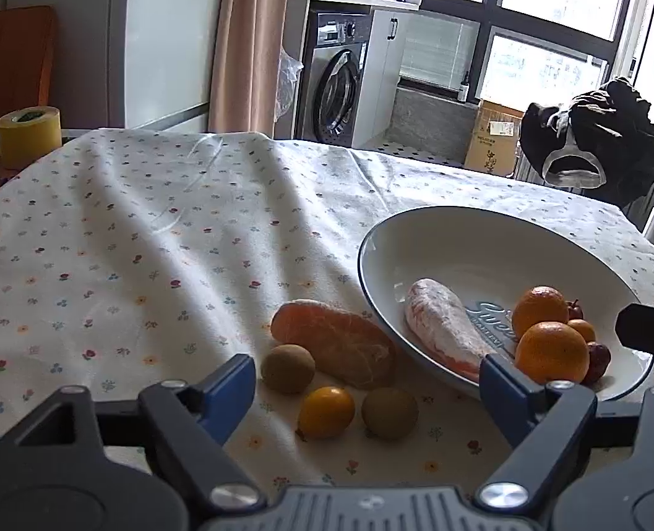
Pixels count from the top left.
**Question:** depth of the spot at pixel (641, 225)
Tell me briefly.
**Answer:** About 115.3 cm from the camera.

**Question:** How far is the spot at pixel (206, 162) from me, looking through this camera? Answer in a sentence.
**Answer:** It's 46.5 cm away.

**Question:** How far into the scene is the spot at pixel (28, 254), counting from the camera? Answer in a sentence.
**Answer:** It's 29.2 cm away.

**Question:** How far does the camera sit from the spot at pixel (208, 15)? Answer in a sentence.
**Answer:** The spot at pixel (208, 15) sits about 102.9 cm away.

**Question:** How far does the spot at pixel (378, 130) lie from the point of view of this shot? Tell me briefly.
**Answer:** Somewhere near 263.1 cm.

